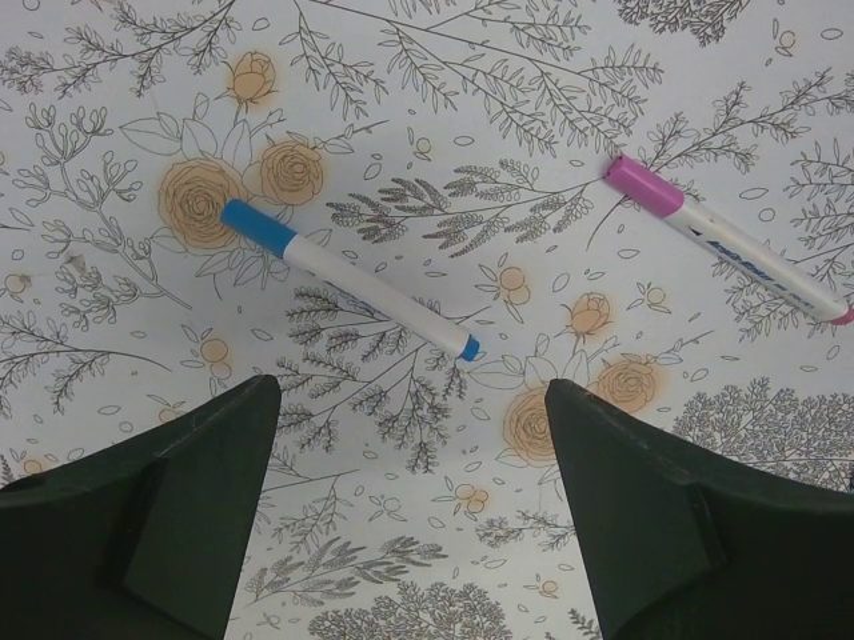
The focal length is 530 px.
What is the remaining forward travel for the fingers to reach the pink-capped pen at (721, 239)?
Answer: approx. 3.2 inches
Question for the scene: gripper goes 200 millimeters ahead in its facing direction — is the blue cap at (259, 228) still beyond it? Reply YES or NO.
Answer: NO
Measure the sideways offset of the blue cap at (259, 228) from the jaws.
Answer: 2.5 inches left
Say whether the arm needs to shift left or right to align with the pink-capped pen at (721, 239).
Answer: right
